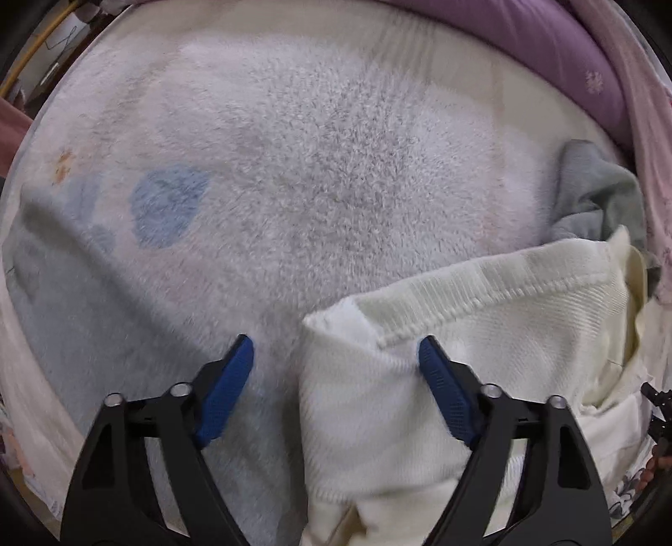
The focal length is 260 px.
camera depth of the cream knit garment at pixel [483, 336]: 12.0 cm
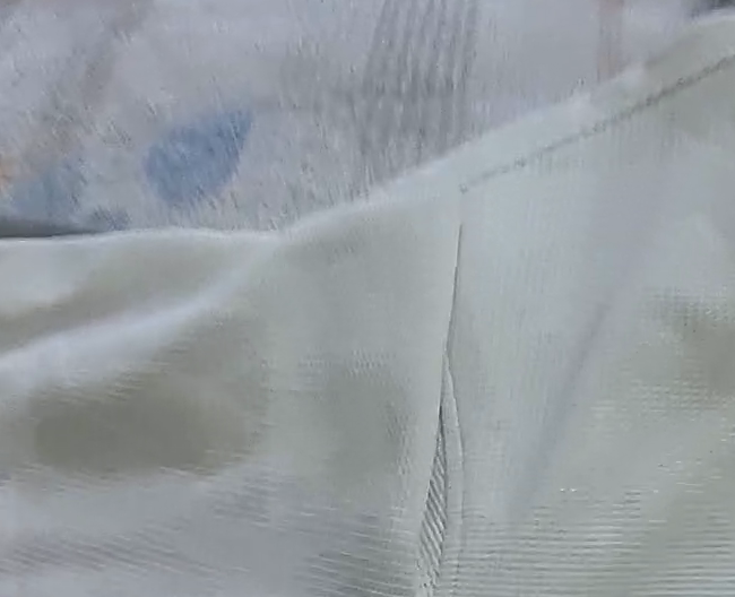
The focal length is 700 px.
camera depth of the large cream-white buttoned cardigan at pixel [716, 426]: 23.8 cm
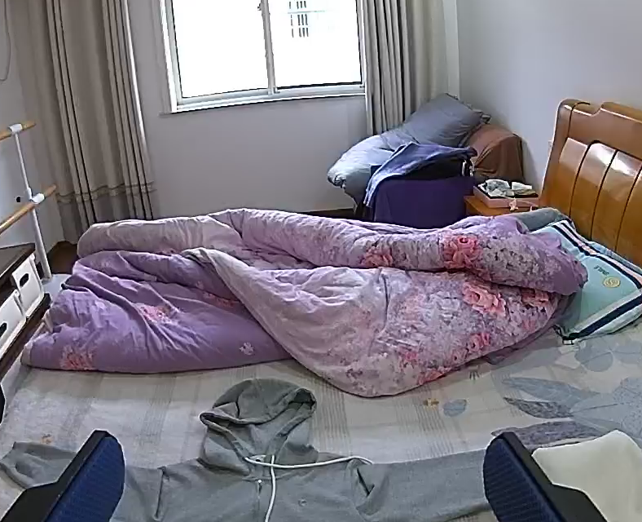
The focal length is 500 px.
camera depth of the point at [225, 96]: 357.2 cm
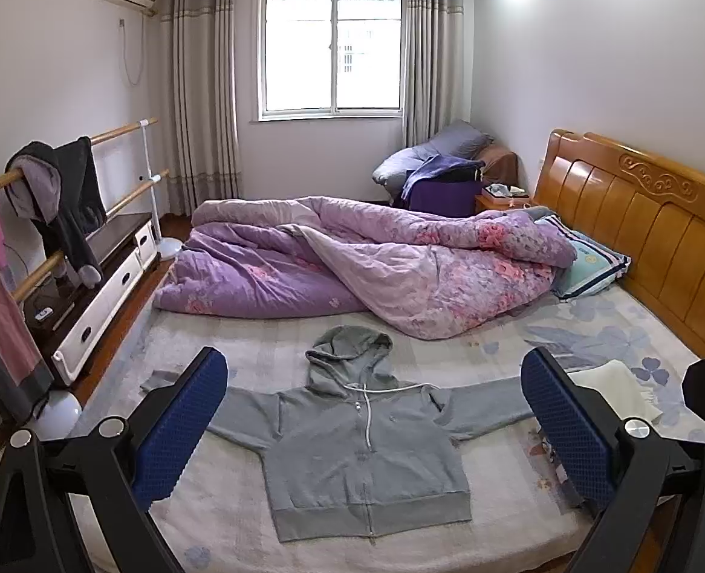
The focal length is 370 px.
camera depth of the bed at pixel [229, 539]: 61.4 cm
